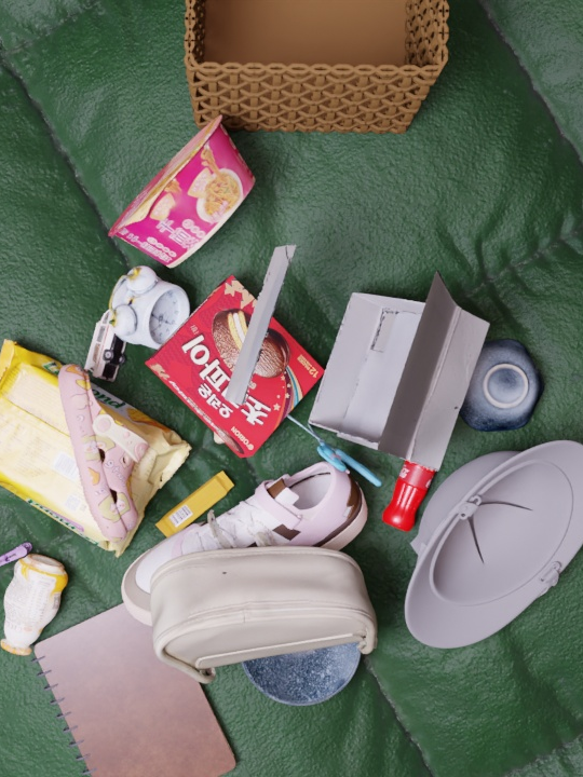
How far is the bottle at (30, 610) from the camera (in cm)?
113.0
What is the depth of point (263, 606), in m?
0.967
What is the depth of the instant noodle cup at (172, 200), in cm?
108.6
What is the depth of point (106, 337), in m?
1.126
